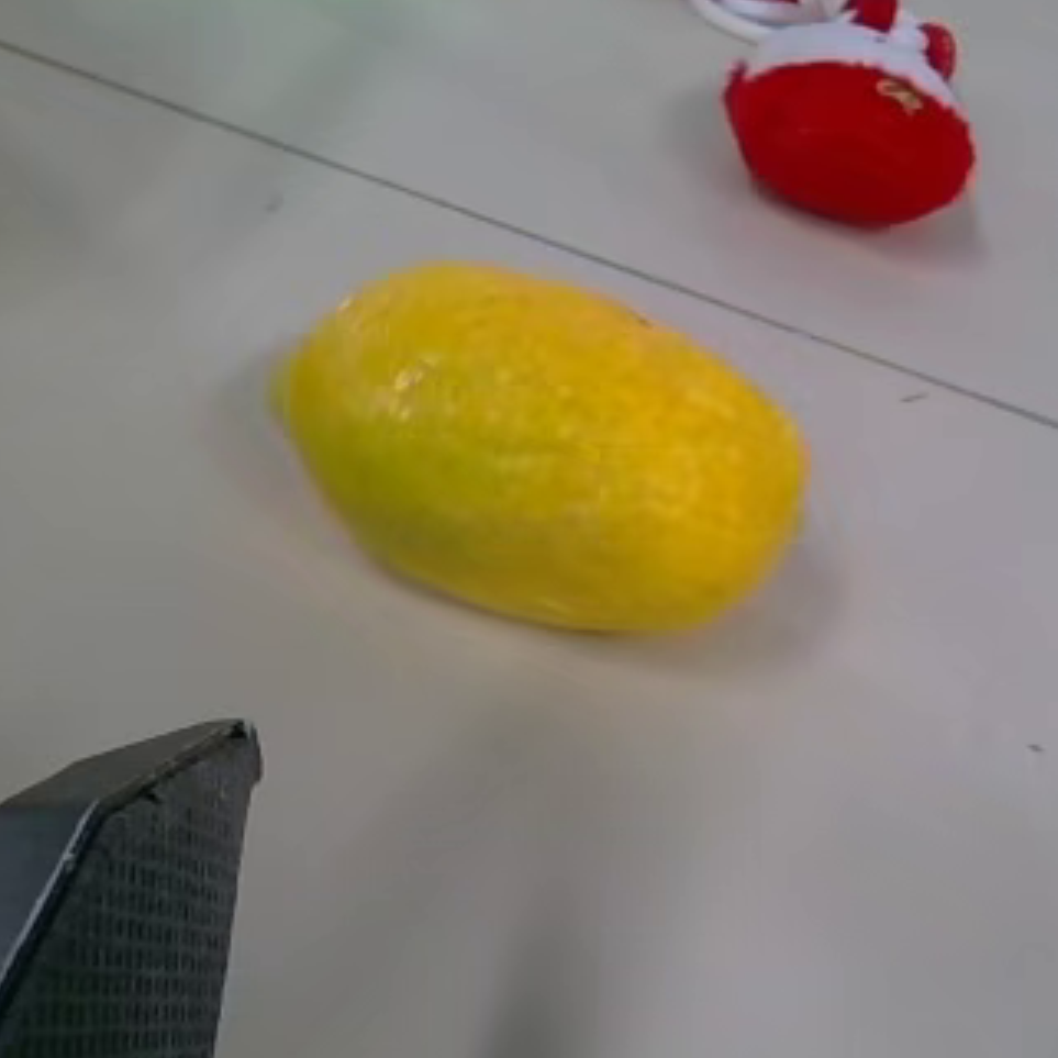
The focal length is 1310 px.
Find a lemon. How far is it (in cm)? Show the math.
Position in the image: (538, 453)
Edge pixels: (299, 355), (782, 548)
Size in pixels = √((782 − 299)² + (548 − 355)²) = 520 px
True size ≈ 7.5 cm
Depth = focal length × true size ÷ size in pixels = 1310 × 7.5 ÷ 520 = 18.9 cm
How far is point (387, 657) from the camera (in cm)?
19.0
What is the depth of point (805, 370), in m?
0.270
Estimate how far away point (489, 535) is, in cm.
17.9
